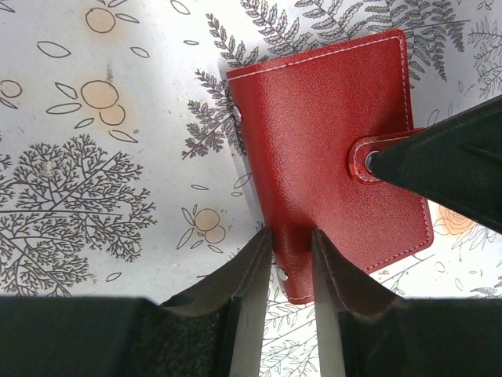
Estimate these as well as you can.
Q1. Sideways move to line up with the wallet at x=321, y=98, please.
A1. About 1.2 cm right, I think.

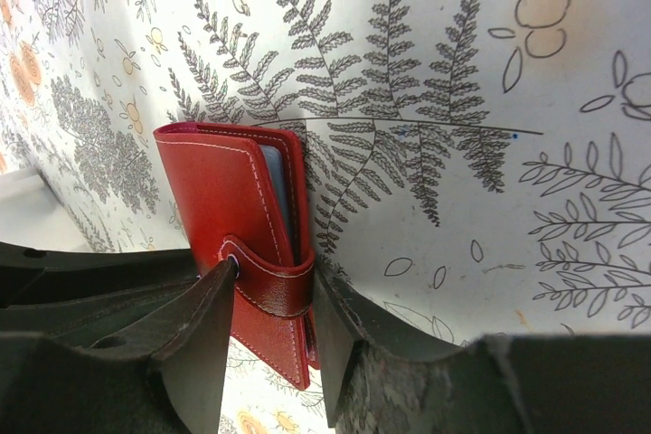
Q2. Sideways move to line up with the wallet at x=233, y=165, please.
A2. About 1.3 cm left, I think.

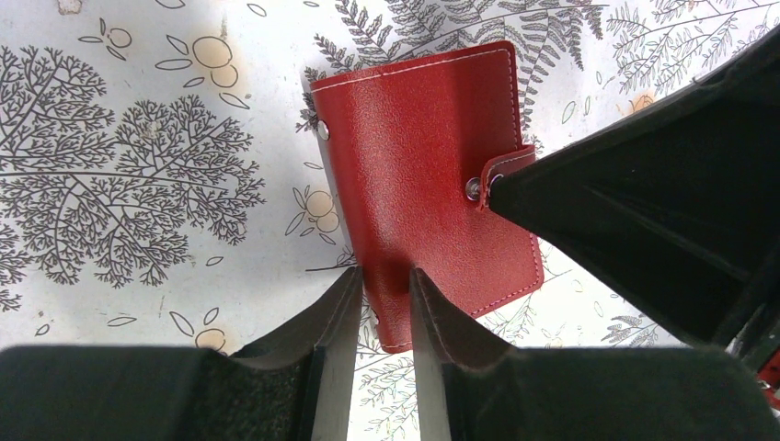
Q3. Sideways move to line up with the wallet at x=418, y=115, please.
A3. About 1.1 cm right, I think.

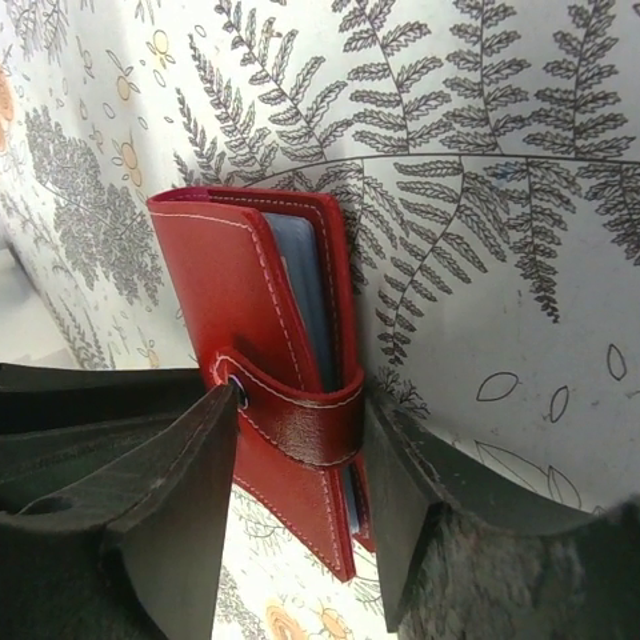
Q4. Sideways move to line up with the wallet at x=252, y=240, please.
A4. About 1.0 cm left, I think.

